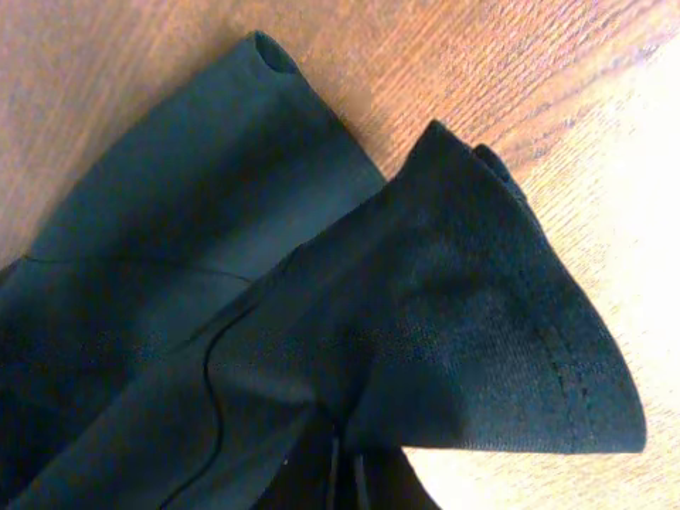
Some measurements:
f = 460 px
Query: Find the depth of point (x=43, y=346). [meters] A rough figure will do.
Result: 0.30
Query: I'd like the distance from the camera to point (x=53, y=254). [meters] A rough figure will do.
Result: 0.28
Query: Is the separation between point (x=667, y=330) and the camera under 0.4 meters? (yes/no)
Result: Yes
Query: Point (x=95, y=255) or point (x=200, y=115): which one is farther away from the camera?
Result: point (x=95, y=255)
